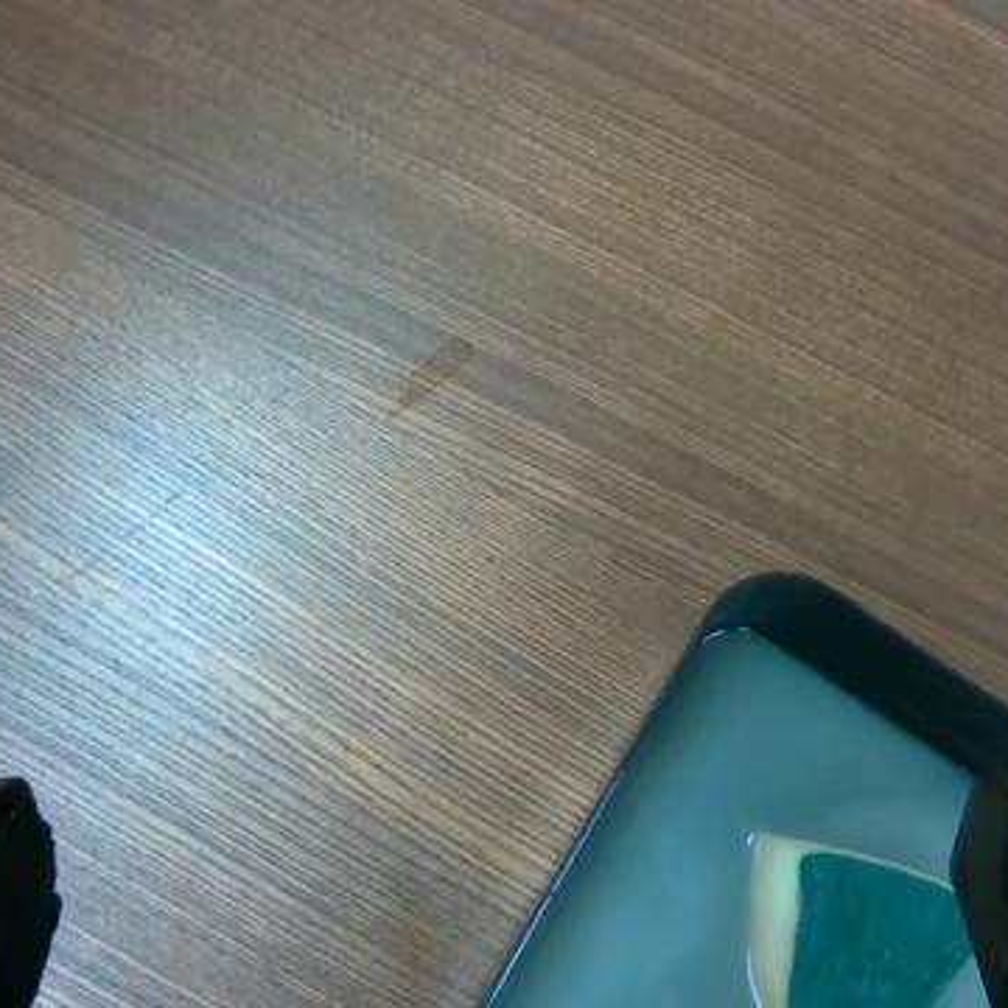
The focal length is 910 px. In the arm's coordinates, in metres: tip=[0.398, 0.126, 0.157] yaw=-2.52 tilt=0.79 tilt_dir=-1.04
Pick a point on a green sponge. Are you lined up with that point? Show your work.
Green sponge: pixel (861, 942)
Where the gripper would land if lowered vertically: (442, 818)
Gap right in the image: about 0.104 m
Gap up in the image: about -0.029 m
Image right, in the arm's axes = (cos(yaw), sin(yaw)) = (cos(-2.52), sin(-2.52)) = (-0.813, -0.582)
Image up, in the arm's axes = (-sin(yaw), cos(yaw)) = (0.582, -0.813)
Move = gap right * image right + gap up * image up = 0.104 * (-0.813, -0.582) + (-0.029) * (0.582, -0.813) = (-0.101, -0.037) m
Target = tip + move = (0.398, 0.126) + (-0.101, -0.037) = (0.297, 0.089) m
Length of the move = sqrt((-0.101)^2 + (-0.037)^2) = 0.108 m
Lined up (within 0.02 m)? 0.108 >= 0.02, so no
